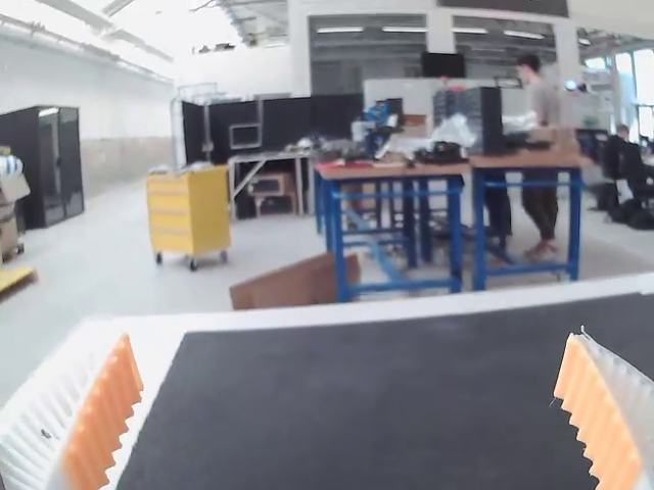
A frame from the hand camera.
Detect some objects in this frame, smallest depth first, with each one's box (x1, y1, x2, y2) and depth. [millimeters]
blue metal workbench: [315, 165, 467, 302]; 2953 mm
cardboard box: [230, 253, 361, 310]; 2965 mm
blue machine: [364, 101, 391, 158]; 3617 mm
blue metal workbench: [472, 156, 583, 291]; 3855 mm
yellow tool cabinet: [147, 165, 231, 272]; 4209 mm
cardboard box: [0, 175, 30, 254]; 4881 mm
black partition panel: [0, 107, 46, 229]; 5682 mm
black server cabinet: [0, 106, 85, 230]; 6109 mm
gray metal table: [228, 152, 315, 220]; 6183 mm
cardboard box: [248, 173, 295, 197]; 6276 mm
cardboard box: [254, 193, 296, 217]; 6413 mm
black partition panel: [182, 102, 205, 163]; 6755 mm
black partition panel: [311, 94, 364, 138]; 6853 mm
black partition panel: [263, 98, 312, 151]; 6880 mm
black partition panel: [208, 101, 261, 163]; 6897 mm
black monitor: [421, 52, 466, 79]; 7009 mm

